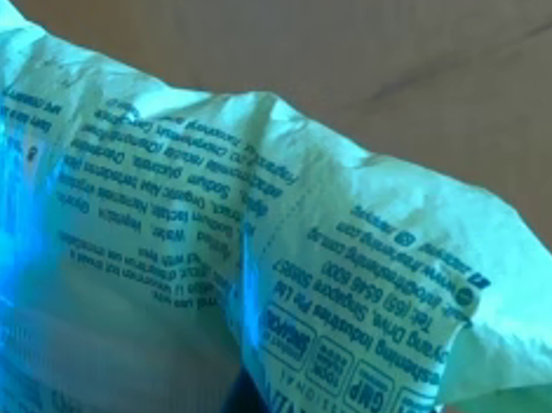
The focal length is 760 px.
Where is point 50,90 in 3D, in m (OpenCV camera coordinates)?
(-0.029, -0.015, 0.099)

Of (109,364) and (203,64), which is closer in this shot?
(109,364)

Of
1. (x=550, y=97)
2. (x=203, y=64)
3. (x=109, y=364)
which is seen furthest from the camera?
(x=203, y=64)

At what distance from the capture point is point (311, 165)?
0.282ft

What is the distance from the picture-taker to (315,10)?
234mm

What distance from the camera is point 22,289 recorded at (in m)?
0.104

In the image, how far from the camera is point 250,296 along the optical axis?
0.086 m

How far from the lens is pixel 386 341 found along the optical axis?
76mm

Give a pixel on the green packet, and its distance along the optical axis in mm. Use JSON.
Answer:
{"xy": [290, 271], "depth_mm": 82}

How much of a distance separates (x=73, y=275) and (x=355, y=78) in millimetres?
156

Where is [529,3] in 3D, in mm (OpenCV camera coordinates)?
(77, -61, 220)

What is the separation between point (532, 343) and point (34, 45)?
0.073 meters

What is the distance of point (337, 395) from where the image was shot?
7.7cm

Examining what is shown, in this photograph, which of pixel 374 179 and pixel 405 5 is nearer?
pixel 374 179

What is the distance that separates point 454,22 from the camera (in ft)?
0.742

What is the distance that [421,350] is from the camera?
0.074 meters
